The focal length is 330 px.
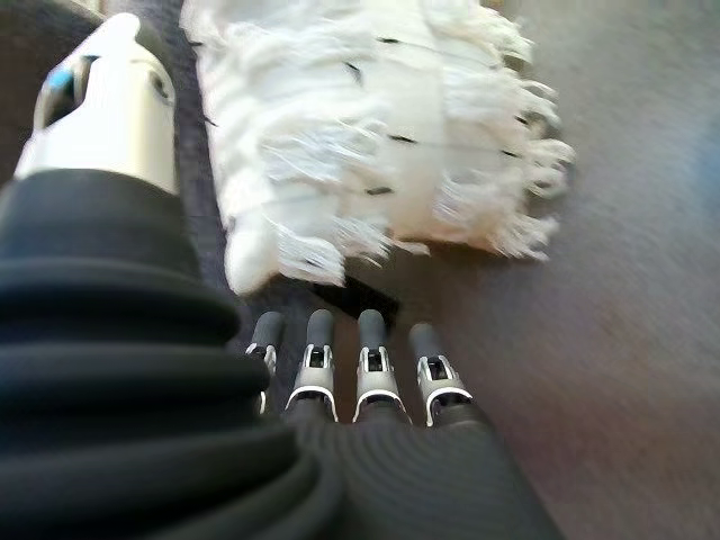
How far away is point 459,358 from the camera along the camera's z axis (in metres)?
0.550

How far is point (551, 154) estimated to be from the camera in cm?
37.4

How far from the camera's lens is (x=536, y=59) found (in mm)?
391

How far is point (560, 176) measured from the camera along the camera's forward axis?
1.270 feet

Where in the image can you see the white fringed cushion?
(372, 135)

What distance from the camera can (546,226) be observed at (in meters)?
0.415
